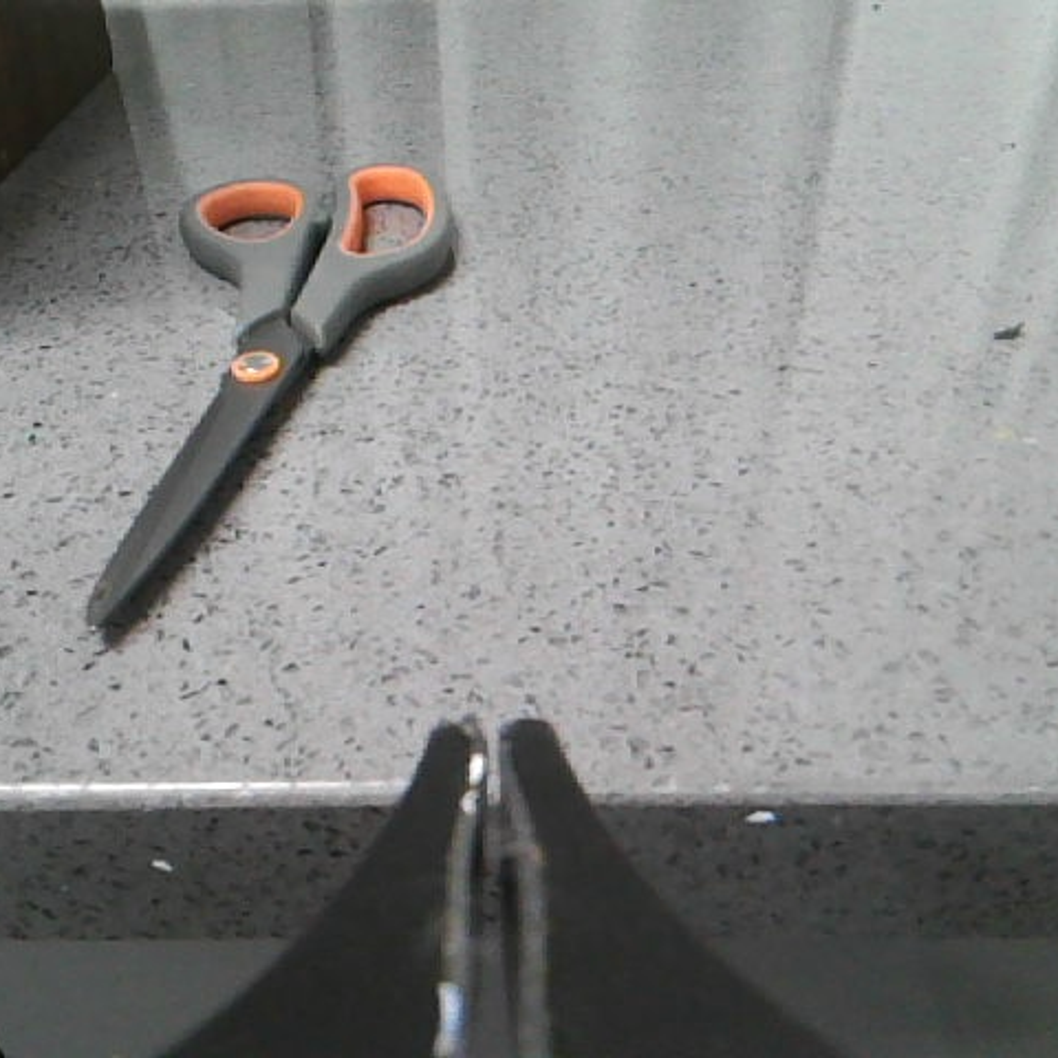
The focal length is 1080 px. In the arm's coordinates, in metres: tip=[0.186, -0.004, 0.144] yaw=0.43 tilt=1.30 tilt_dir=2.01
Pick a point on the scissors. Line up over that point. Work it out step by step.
Scissors: pixel (296, 289)
Spot straight below the gripper: (511, 985)
Error right in the image ≈ -0.047 m
Error up in the image ≈ 0.185 m
Image right, in the arm's axes = (cos(yaw), sin(yaw)) = (cos(0.43), sin(0.43)) = (0.909, 0.417)
Image up, in the arm's axes = (-sin(yaw), cos(yaw)) = (-0.417, 0.909)
Move = error right × image right + error up × image up = -0.047 × (0.909, 0.417) + 0.185 × (-0.417, 0.909) = (-0.120, 0.149) m
Target = tip + move = (0.186, -0.004) + (-0.120, 0.149) = (0.066, 0.145) m
Length of the move = √((-0.120)² + 0.149²) = 0.191 m
Lined up to begin with (within 0.02 m)? 0.191 ≥ 0.02, so no
